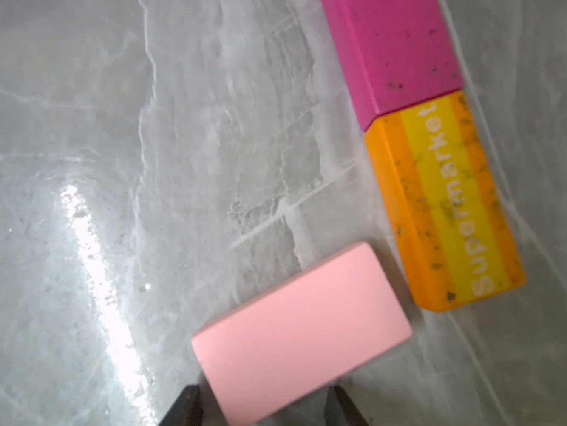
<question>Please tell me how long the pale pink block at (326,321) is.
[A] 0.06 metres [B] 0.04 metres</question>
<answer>A</answer>
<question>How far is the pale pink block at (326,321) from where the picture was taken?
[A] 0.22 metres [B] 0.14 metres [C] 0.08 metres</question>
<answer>C</answer>
